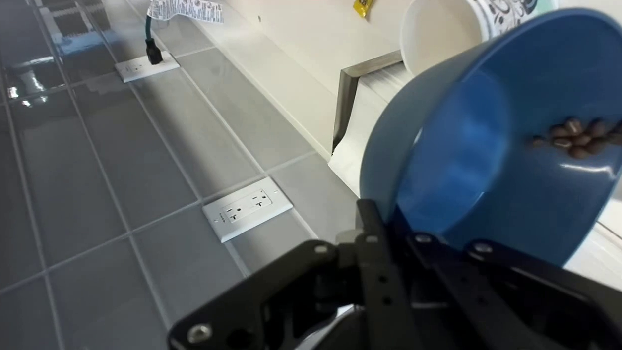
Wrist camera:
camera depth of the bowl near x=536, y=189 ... 0.223 metres
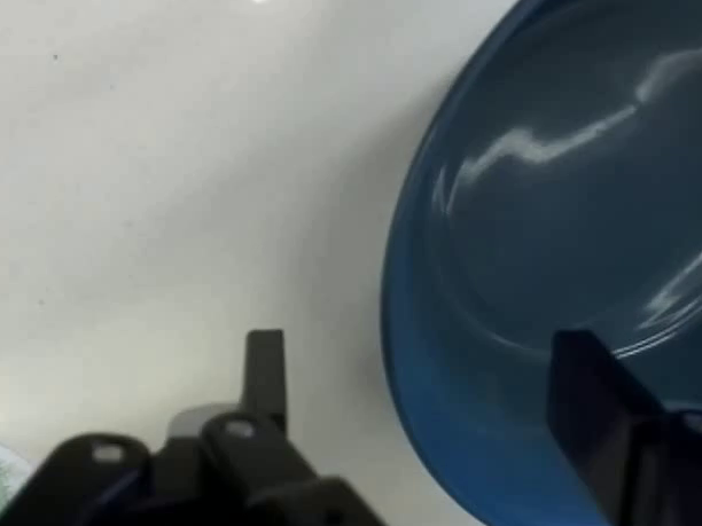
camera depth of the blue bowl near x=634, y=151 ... 0.234 metres
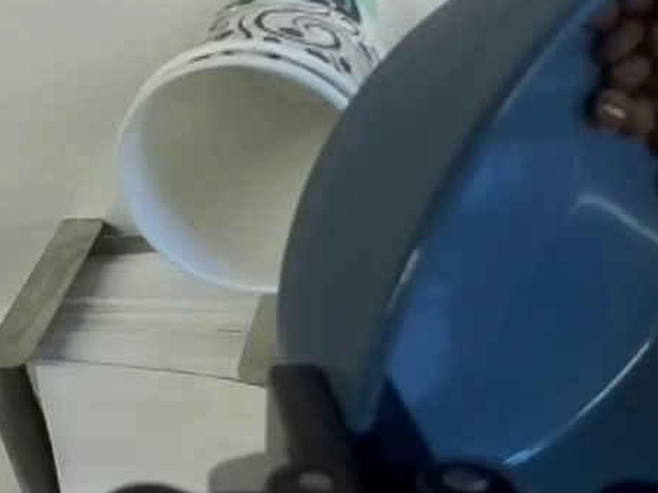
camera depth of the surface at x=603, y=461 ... 0.256 metres
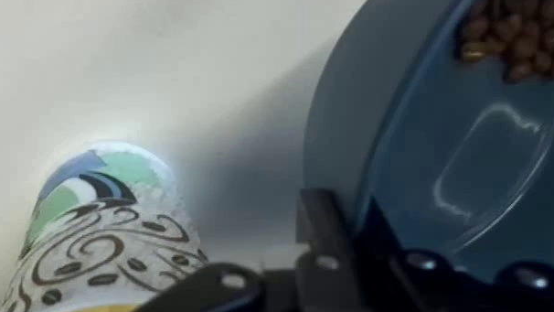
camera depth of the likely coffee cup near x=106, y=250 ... 0.200 metres
